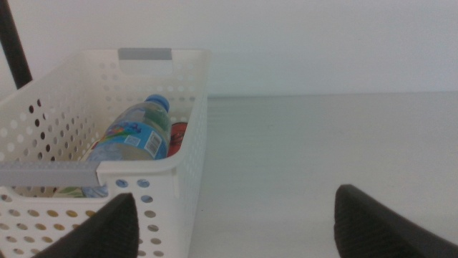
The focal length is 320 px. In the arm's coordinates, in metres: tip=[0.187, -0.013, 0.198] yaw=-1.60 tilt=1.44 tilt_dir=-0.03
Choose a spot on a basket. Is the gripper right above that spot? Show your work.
Basket: pixel (182, 155)
Where the gripper would land: below the picture
Offset right in the picture ≈ -0.037 m
Offset up in the picture ≈ 0.105 m
Picture right, in the arm's axes = (cos(yaw), sin(yaw)) = (cos(-1.60), sin(-1.60)) = (-0.029, -1.000)
Picture up, in the arm's axes = (-sin(yaw), cos(yaw)) = (1.000, -0.029)
Move = offset right × picture right + offset up × picture up = -0.037 × (-0.029, -1.000) + 0.105 × (1.000, -0.029) = (0.106, 0.034) m
Target = tip + move = (0.187, -0.013) + (0.106, 0.034) = (0.293, 0.021) m
Length of the move = √(0.106² + 0.034²) = 0.111 m
Lined up (within 0.02 m)? 0.111 ≥ 0.02, so no
